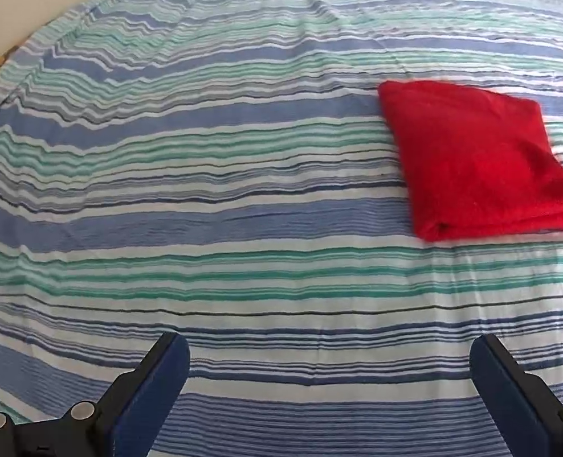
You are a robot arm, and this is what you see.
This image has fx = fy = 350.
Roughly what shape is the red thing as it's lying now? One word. Rectangular
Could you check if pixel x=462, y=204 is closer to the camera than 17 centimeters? Nope.
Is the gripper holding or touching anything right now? No, nothing in its grip
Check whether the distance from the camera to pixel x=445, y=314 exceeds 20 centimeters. Yep.
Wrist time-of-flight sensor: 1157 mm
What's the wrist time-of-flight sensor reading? 1157 mm
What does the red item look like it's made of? It looks like soft fabric, maybe fleece or felt.
